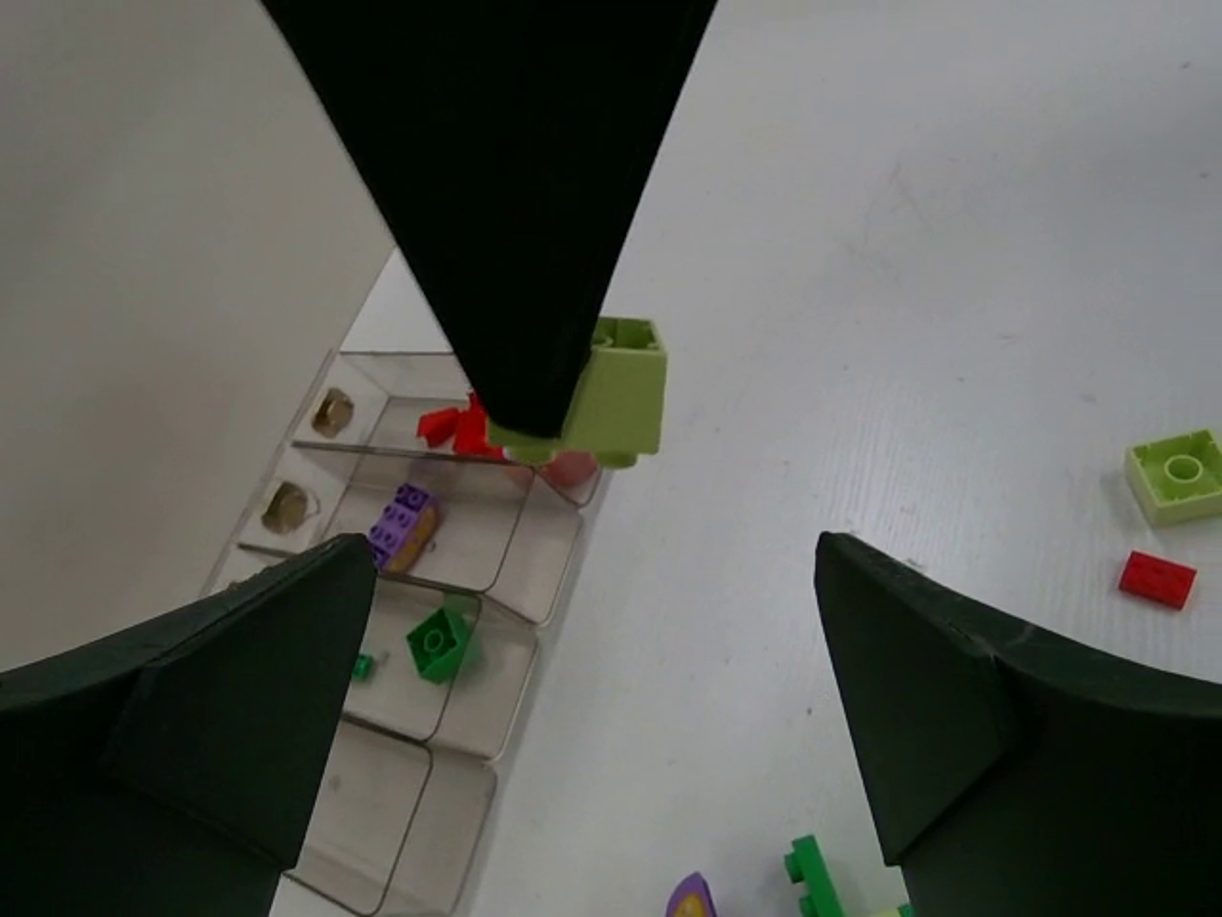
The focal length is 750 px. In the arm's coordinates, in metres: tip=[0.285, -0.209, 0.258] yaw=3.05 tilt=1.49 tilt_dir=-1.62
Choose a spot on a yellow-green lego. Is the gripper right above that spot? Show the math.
Yellow-green lego: at (613, 421)
Spot straight below the gripper: (845, 777)
Offset right in the image ≈ 0.017 m, after correcting for the viewing angle (in raw pixels, the point is left of the landing spot)
Offset up in the image ≈ 0.013 m
Image right, in the arm's axes = (cos(yaw), sin(yaw)) = (cos(3.05), sin(3.05)) = (-0.996, 0.091)
Image up, in the arm's axes = (-sin(yaw), cos(yaw)) = (-0.091, -0.996)
Move = offset right × image right + offset up × image up = 0.017 × (-0.996, 0.091) + 0.013 × (-0.091, -0.996) = (-0.018, -0.011) m
Target = tip + move = (0.285, -0.209) + (-0.018, -0.011) = (0.267, -0.220) m
Length of the move = √((-0.018)² + (-0.011)²) = 0.021 m
Lined up (within 0.02 m)? 0.021 ≥ 0.02, so no
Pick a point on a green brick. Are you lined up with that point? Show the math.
Green brick: at (1173, 472)
Spot straight below the gripper: (845, 777)
Offset right in the image ≈ 0.163 m
Offset up in the image ≈ 0.106 m
Image right, in the arm's axes = (cos(yaw), sin(yaw)) = (cos(3.05), sin(3.05)) = (-0.996, 0.091)
Image up, in the arm's axes = (-sin(yaw), cos(yaw)) = (-0.091, -0.996)
Move = offset right × image right + offset up × image up = 0.163 × (-0.996, 0.091) + 0.106 × (-0.091, -0.996) = (-0.172, -0.091) m
Target = tip + move = (0.285, -0.209) + (-0.172, -0.091) = (0.113, -0.300) m
Length of the move = √((-0.172)² + (-0.091)²) = 0.195 m
Lined up (within 0.02 m)? 0.195 ≥ 0.02, so no
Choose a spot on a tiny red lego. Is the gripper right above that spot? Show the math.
Tiny red lego: at (1152, 577)
Spot straight below the gripper: (845, 777)
Offset right in the image ≈ 0.141 m
Offset up in the image ≈ 0.064 m
Image right, in the arm's axes = (cos(yaw), sin(yaw)) = (cos(3.05), sin(3.05)) = (-0.996, 0.091)
Image up, in the arm's axes = (-sin(yaw), cos(yaw)) = (-0.091, -0.996)
Move = offset right × image right + offset up × image up = 0.141 × (-0.996, 0.091) + 0.064 × (-0.091, -0.996) = (-0.146, -0.051) m
Target = tip + move = (0.285, -0.209) + (-0.146, -0.051) = (0.139, -0.260) m
Length of the move = √((-0.146)² + (-0.051)²) = 0.155 m
Lined up (within 0.02 m)? 0.155 ≥ 0.02, so no
